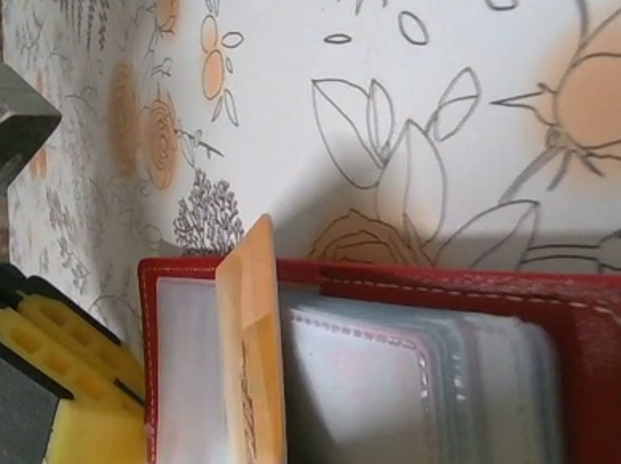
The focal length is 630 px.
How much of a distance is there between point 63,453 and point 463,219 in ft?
0.45

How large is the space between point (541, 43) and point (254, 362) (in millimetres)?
64

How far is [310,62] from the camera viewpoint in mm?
115

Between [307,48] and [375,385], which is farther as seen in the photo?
[307,48]

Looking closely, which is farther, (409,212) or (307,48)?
(307,48)

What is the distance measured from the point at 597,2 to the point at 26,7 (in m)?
0.40

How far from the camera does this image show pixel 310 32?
115mm

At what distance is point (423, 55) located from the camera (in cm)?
9.0

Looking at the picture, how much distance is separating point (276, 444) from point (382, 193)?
0.04 metres

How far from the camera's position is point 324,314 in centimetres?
9.3

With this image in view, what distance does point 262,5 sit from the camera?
5.10 inches

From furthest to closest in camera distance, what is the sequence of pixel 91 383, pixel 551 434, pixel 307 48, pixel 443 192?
1. pixel 91 383
2. pixel 307 48
3. pixel 443 192
4. pixel 551 434

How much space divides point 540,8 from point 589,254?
29 mm

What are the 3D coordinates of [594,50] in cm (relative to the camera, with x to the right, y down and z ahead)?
(3.0, -1.9, 6.8)

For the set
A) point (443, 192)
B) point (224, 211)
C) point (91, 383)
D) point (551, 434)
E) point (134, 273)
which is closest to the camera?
point (551, 434)

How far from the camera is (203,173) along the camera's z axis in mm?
159

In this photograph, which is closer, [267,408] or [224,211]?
[267,408]

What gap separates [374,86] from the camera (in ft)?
0.33

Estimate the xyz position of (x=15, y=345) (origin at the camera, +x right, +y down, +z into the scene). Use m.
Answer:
(-0.084, 0.032, 0.170)

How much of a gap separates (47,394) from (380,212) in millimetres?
115

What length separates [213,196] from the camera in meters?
0.15

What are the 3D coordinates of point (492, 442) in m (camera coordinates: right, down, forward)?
(0.020, 0.024, 0.070)

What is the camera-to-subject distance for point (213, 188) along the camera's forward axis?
15.5 centimetres
